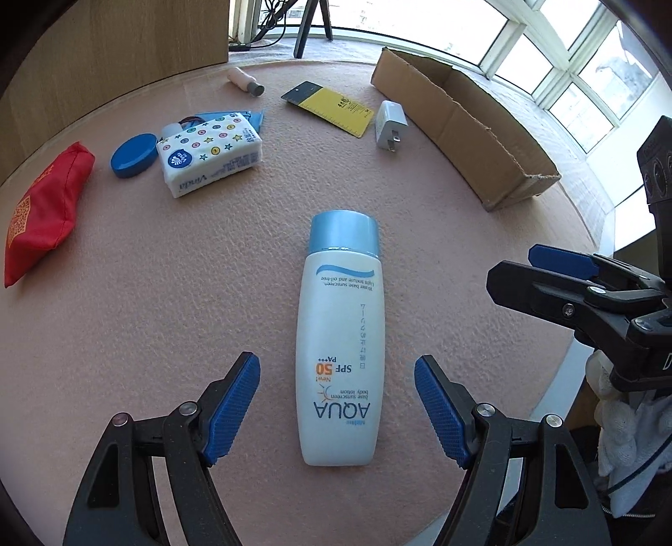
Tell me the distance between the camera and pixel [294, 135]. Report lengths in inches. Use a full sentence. The depth of pixel [294, 135] is 8.2in.
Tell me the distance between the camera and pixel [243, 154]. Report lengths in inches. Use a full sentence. The picture puts pixel [243, 154] at a depth of 6.4in.
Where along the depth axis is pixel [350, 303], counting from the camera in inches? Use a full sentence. From the lens, pixel [350, 303] is about 5.1in away.
